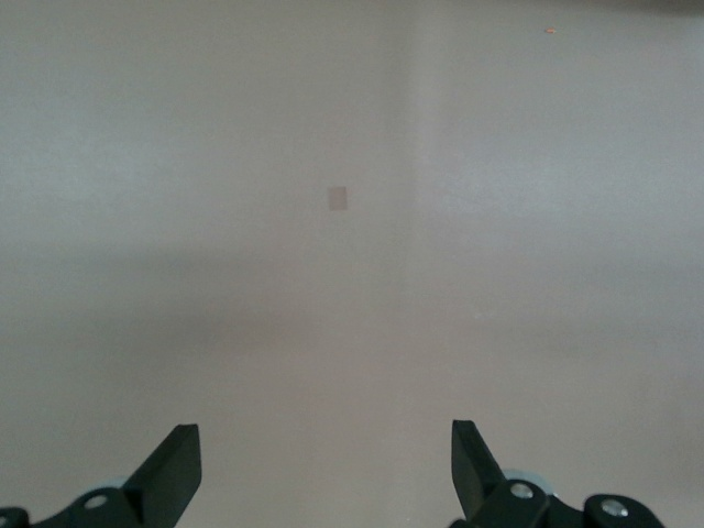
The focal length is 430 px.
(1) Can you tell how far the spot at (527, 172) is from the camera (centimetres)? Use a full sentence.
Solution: By my estimate, the spot at (527, 172) is 55.3 cm from the camera.
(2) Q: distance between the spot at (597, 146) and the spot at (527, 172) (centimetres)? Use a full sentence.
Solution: The segment joining the spot at (597, 146) and the spot at (527, 172) has a length of 9.8 cm.
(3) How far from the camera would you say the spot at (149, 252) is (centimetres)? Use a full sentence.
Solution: The z-distance from the camera to the spot at (149, 252) is 55.2 cm.
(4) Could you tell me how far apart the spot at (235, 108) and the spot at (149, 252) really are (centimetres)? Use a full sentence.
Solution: The estimated distance from the spot at (149, 252) to the spot at (235, 108) is 21.6 cm.
